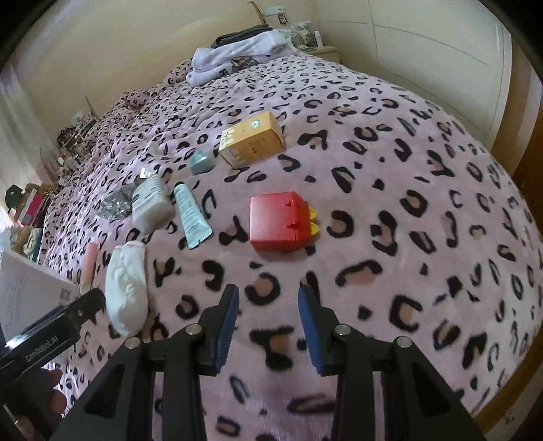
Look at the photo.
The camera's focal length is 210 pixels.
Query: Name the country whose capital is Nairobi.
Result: Nairobi is the capital of Kenya.
Query: Report the depth value at the red box at 277,221. A rough figure will do.
Result: The image puts the red box at 277,221 at a depth of 20 centimeters.
Query: I need to know which is nearer the camera, the point at 314,182 or the point at 159,76.
Result: Comparing the point at 314,182 with the point at 159,76, the nearer to the camera is the point at 314,182.
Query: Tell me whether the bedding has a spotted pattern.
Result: Yes, the bedding is covered in dark animal-print spots.
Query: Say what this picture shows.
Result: It shows a gripper's view of assorted small items spread out on a bed with a leopard-like print.
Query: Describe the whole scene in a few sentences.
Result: Several small objects are scattered over a bed with spotted, animal-print bedding, including a red box-shaped item, a yellowish box and some pale, rounded items. Two dark gripper fingers reach in from the bottom edge, and black mechanical parts show at the lower left. Folded cloth lies at the far end of the bed, near a pale wall.
